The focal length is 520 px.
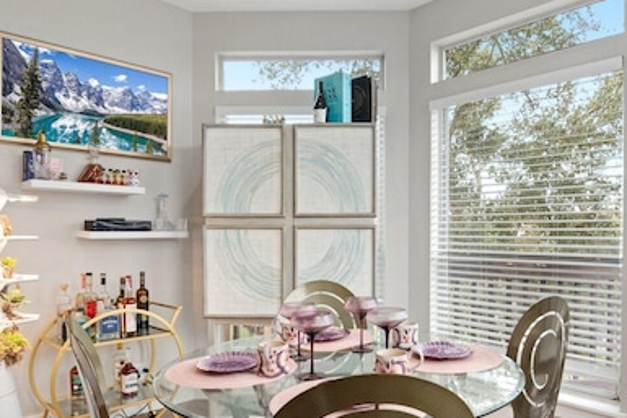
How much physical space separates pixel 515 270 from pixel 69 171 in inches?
113

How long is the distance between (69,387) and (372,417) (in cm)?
289

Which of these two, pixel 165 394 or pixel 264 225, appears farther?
pixel 264 225

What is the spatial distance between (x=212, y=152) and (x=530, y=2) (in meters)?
2.16

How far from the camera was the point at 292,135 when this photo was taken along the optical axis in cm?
340

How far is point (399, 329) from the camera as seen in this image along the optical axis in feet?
6.00

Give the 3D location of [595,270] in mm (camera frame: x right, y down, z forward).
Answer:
(1575, 345, 2756)

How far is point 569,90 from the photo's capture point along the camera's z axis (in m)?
2.90

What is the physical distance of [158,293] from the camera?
369 cm

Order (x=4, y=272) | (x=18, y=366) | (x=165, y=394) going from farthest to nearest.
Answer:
(x=18, y=366) → (x=4, y=272) → (x=165, y=394)

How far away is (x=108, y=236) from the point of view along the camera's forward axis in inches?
129

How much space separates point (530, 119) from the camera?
306 cm

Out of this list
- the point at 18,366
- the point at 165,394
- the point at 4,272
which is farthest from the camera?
the point at 18,366

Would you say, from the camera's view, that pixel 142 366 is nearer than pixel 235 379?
No

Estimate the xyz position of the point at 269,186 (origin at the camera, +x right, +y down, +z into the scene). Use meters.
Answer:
(-0.28, -0.14, 3.41)

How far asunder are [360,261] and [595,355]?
1.48 meters

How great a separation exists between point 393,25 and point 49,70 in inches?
89.6

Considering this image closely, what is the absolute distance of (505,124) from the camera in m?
3.18

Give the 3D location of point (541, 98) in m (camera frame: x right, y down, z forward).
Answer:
(1.36, -0.66, 3.01)

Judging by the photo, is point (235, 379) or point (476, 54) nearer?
point (235, 379)

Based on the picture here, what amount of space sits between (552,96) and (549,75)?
124 millimetres

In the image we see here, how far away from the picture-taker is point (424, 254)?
3.60 m

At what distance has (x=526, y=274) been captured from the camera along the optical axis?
3.05 meters
